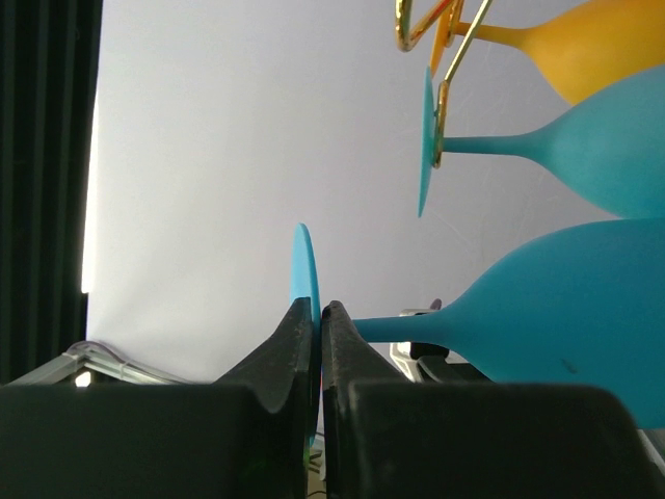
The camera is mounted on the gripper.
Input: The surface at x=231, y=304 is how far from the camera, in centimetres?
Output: About 81.7 centimeters
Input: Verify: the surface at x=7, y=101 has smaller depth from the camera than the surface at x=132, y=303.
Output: No
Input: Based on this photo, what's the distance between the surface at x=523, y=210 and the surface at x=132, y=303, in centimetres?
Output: About 71.9 centimeters
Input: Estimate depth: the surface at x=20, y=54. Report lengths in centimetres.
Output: About 171.1 centimeters
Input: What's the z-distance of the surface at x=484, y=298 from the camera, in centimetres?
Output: About 14.7 centimeters
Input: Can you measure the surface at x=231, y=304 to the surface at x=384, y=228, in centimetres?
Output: About 31.4 centimeters
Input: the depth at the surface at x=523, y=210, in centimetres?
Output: About 67.1 centimeters
